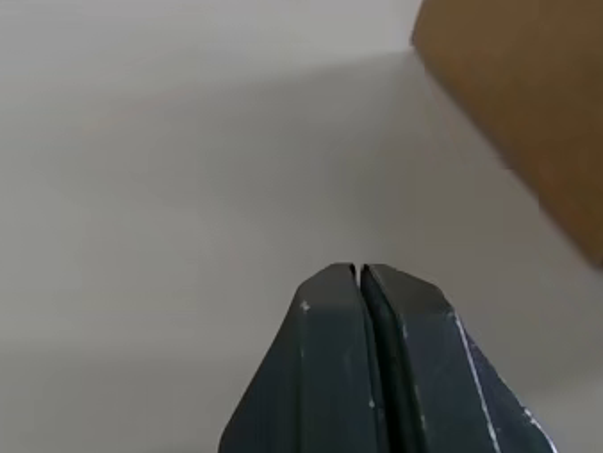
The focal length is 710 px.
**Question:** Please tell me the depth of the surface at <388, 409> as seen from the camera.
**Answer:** 67 mm

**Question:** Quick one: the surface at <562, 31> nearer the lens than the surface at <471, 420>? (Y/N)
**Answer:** N

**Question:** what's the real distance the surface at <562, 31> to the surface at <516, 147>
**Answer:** 33 mm

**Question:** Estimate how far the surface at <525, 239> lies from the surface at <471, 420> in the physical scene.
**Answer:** 118 mm

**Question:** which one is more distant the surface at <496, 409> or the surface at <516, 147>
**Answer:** the surface at <516, 147>

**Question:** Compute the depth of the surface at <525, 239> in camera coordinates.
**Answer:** 173 mm

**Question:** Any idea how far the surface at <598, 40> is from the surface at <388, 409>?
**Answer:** 122 mm

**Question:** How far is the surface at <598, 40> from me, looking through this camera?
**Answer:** 156 mm

